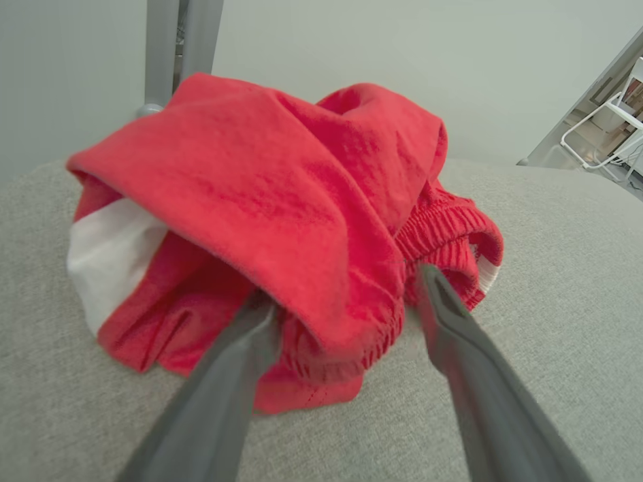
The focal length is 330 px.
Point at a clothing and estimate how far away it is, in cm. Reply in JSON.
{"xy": [257, 189], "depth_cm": 9.5}
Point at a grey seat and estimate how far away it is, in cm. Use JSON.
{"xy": [635, 341], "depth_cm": 26.8}
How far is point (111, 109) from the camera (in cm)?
41.4
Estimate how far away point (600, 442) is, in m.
0.18
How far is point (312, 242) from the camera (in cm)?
9.6
